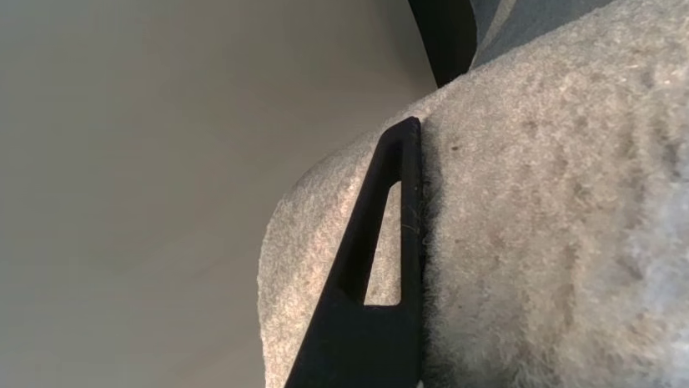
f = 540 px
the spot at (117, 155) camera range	0.261 metres
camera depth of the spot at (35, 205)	0.252 metres
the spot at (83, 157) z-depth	0.252 metres
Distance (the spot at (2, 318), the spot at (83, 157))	0.095 metres
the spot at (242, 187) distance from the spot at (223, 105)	0.059 metres
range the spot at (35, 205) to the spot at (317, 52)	0.153 metres
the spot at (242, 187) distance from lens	0.323 metres
